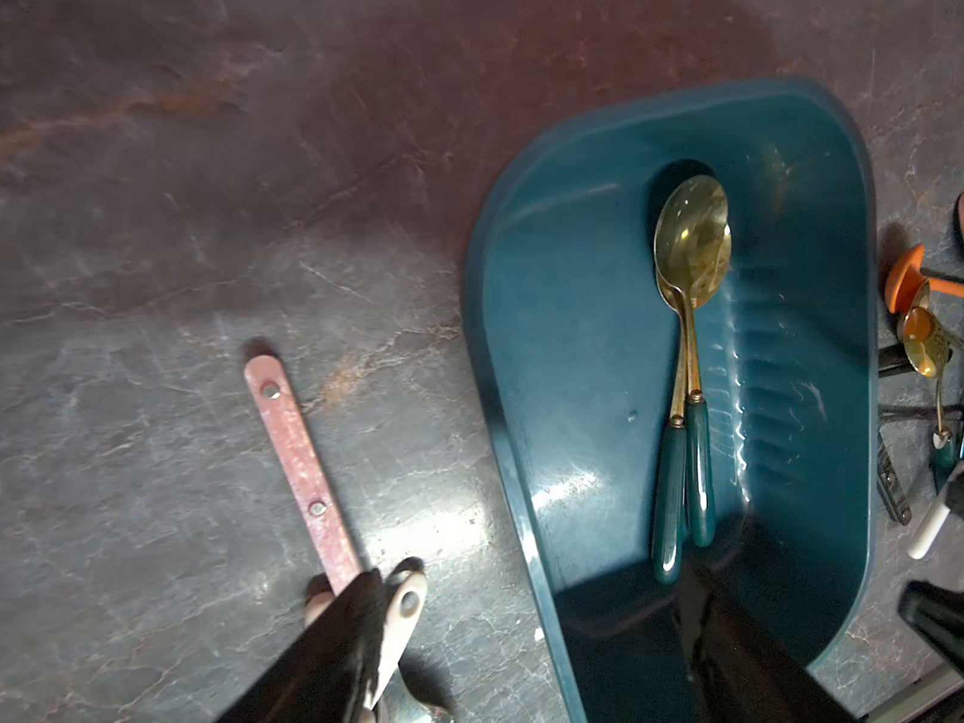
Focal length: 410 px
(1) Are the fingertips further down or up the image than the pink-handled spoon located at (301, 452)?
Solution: Down
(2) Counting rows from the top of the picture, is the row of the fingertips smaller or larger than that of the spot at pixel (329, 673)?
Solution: Smaller
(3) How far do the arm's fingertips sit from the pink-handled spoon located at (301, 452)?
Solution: Roughly 0.105 meters
